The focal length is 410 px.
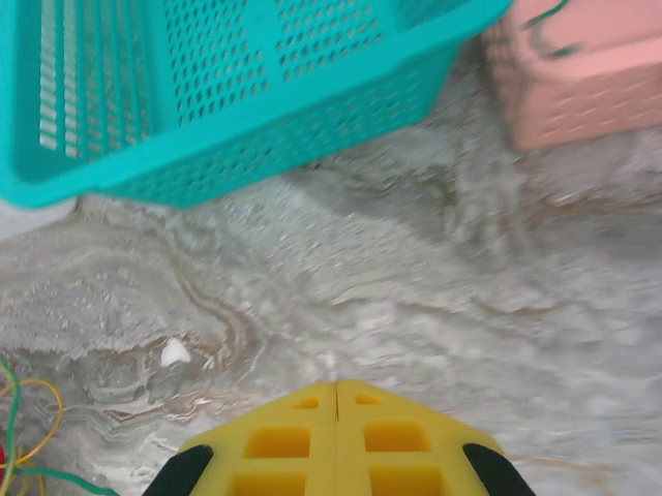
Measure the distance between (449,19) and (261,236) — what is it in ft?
0.550

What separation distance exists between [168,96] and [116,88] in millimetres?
45

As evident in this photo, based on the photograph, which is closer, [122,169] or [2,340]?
[122,169]

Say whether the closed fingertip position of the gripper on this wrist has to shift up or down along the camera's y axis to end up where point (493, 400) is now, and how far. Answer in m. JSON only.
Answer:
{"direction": "down", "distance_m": 0.043}

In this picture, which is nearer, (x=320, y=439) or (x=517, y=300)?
(x=320, y=439)

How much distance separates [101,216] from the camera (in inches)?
12.21

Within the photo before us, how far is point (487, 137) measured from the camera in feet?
0.814

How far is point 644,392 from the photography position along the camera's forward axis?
190 mm

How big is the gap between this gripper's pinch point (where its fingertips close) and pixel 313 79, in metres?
0.125

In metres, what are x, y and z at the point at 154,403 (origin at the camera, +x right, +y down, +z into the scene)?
(-0.112, 0.098, 0.253)

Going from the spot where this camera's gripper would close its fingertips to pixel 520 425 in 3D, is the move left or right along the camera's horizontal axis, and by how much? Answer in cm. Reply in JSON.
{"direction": "right", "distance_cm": 9.3}

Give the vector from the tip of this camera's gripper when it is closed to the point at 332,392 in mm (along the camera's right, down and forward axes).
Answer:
(-1, -5, -9)

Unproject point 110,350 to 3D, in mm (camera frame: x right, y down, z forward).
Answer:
(-151, 70, 273)

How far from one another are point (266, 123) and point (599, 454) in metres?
0.214

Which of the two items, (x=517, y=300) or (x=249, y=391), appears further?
(x=249, y=391)

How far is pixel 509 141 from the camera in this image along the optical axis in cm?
24.4

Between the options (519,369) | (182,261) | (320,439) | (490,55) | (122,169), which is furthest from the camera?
(182,261)

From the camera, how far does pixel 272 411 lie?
0.251 ft

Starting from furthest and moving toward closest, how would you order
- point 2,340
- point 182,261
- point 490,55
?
point 2,340, point 182,261, point 490,55

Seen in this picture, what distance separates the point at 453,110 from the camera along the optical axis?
260 mm

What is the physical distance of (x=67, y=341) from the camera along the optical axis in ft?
0.933

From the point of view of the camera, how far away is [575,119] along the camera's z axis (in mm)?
205

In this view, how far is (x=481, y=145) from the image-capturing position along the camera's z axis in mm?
248

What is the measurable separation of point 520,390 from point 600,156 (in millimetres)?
139

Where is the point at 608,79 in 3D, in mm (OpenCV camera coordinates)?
(114, -70, 166)

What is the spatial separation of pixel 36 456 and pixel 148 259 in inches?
5.72

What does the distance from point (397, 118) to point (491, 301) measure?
0.119m
